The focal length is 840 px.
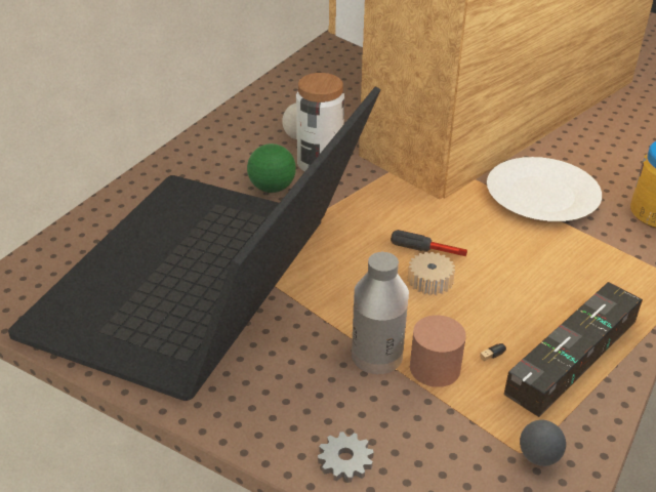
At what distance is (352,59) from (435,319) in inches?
28.51

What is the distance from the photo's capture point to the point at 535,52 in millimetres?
1139

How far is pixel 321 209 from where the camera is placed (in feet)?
3.383

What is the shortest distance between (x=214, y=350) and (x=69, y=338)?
18.8cm

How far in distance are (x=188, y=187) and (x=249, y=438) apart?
43.1cm

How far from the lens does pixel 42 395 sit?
6.402 feet

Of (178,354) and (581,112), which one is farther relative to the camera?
(581,112)

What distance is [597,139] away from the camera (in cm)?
127.2

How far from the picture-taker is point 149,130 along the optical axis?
289.4 centimetres

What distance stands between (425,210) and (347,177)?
0.426 feet

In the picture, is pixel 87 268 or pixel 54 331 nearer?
pixel 54 331

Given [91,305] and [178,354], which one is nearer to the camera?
[178,354]

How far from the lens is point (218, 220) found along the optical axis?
1079 millimetres

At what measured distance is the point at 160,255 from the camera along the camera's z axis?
40.29 inches

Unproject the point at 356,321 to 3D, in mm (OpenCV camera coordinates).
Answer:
(29, 78, 863)

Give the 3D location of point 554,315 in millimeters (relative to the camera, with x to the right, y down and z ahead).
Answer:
(260, 80, 965)

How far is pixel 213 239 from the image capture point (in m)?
1.048

